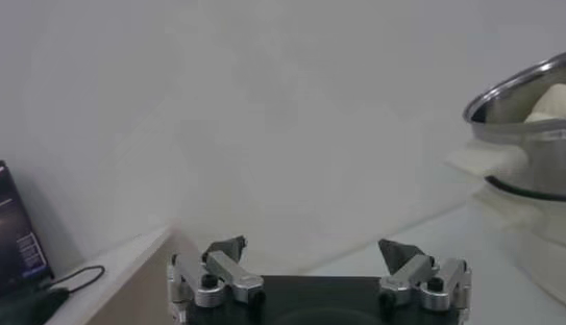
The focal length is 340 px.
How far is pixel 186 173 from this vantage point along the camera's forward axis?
67.5cm

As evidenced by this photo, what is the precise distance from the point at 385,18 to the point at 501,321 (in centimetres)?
47.7

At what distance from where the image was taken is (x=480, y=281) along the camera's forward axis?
441mm

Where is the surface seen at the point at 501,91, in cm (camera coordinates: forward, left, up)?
(41.4, -27.5, 9.0)

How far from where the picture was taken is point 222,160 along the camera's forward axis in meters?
0.66

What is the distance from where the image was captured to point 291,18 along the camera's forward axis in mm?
594

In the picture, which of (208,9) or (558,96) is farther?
(208,9)

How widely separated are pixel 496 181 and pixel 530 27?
0.36m

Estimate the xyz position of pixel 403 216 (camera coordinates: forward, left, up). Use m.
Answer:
(0.644, -0.231, -0.102)

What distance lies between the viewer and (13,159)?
2.335 ft

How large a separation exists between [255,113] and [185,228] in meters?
0.28

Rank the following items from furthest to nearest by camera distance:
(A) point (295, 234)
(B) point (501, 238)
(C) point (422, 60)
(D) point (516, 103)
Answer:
(A) point (295, 234) → (C) point (422, 60) → (B) point (501, 238) → (D) point (516, 103)

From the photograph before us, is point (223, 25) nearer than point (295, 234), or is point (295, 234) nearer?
point (223, 25)

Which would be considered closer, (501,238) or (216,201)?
(501,238)

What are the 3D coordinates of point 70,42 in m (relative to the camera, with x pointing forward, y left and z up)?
(0.648, 0.394, 0.223)

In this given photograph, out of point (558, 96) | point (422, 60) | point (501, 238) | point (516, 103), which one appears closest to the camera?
point (558, 96)

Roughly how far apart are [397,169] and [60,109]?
2.144ft

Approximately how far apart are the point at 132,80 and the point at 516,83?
62.3cm

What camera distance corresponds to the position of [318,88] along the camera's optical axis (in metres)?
0.61

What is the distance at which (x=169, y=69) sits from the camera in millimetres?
637

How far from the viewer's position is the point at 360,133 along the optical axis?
2.042ft

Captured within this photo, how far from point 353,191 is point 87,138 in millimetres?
527

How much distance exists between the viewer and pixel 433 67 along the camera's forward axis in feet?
1.91
